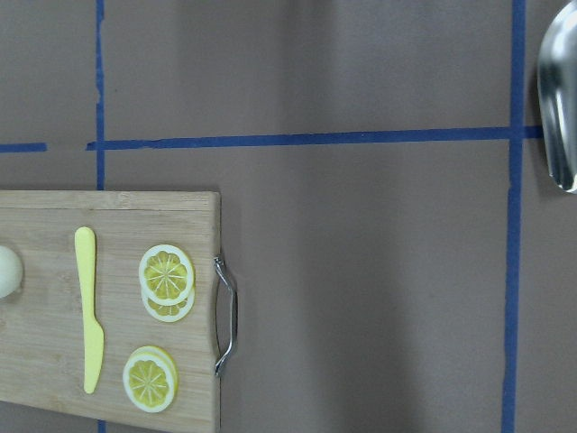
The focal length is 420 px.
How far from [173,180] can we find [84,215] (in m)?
0.104

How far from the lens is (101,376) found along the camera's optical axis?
1.430 ft

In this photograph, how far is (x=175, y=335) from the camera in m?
0.411

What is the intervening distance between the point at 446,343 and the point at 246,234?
20.5 cm

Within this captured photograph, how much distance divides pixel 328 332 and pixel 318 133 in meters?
0.184

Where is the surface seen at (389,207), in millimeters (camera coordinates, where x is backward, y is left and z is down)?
(-368, -89, -6)

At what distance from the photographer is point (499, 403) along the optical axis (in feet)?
1.146

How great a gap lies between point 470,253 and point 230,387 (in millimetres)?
260

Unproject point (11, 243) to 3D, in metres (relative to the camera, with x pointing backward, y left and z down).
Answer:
(-0.463, 0.310, 0.031)

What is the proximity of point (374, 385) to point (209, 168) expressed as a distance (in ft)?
0.842

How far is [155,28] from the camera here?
424 mm

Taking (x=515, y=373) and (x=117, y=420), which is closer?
(x=515, y=373)

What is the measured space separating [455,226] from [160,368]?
12.13 inches

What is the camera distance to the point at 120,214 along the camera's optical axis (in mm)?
424

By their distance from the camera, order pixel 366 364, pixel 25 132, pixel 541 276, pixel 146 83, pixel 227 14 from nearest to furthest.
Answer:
1. pixel 541 276
2. pixel 366 364
3. pixel 227 14
4. pixel 146 83
5. pixel 25 132

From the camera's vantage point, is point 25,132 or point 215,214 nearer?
point 215,214

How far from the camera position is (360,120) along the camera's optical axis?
372 millimetres

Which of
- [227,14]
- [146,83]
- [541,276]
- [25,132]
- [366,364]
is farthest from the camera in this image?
[25,132]

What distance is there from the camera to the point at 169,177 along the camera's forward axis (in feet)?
1.396

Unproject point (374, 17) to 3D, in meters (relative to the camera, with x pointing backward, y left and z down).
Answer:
(-0.366, -0.075, -0.174)

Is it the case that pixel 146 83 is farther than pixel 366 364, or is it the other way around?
pixel 146 83

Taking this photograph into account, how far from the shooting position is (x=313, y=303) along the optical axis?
39.0 centimetres

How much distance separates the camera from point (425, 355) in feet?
1.196
